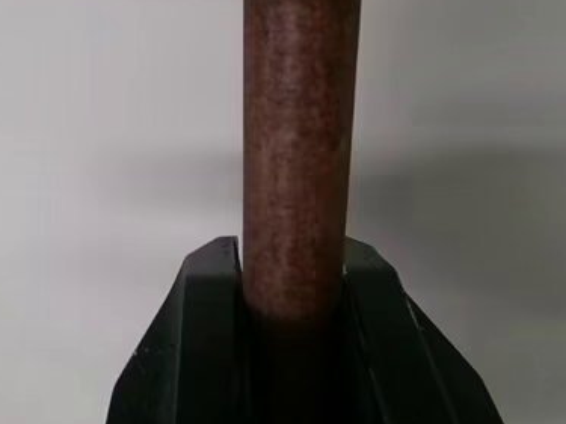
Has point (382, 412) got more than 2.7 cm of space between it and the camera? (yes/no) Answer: Yes.
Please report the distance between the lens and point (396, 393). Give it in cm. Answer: Looks like 6.3 cm.
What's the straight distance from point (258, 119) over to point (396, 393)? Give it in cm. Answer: Somewhere around 3.2 cm.
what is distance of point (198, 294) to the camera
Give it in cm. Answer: I'd estimate 7.3 cm.
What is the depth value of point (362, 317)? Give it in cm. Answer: The camera is 7.1 cm from point (362, 317).
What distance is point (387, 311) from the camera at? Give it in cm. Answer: 7.3 cm from the camera.
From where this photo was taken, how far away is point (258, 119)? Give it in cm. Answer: 6.7 cm or so.
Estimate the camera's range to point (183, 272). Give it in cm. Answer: Its depth is about 7.7 cm.
